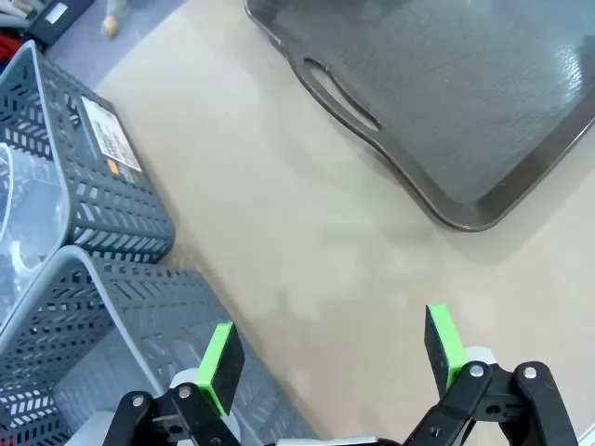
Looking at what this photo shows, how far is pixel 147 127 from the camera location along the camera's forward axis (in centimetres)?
29.9

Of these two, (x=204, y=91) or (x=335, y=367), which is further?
(x=204, y=91)

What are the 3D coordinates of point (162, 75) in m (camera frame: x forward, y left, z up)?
(0.302, 0.141, 0.156)

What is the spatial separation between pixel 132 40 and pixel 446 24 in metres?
1.90

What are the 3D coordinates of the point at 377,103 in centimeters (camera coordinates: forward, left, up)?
(24.5, -6.0, 9.6)

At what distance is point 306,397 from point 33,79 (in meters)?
0.38

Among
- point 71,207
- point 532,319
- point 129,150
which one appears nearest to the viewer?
point 71,207

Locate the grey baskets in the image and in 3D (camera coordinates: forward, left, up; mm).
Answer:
[112, 205], at (202, 125, 15)

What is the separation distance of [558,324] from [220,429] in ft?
0.83

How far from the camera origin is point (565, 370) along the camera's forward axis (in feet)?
0.63

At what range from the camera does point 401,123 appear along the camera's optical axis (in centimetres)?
23.9

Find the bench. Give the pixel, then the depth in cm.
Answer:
(280,214), 25.9 cm

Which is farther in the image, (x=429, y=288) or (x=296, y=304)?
(x=296, y=304)

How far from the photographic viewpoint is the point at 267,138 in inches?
10.53

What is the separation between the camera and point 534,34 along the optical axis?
215mm

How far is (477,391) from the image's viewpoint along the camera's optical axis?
0.245 ft

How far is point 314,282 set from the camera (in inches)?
9.76

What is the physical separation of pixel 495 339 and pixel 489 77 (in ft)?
0.67

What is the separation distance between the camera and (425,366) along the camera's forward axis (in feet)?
0.73
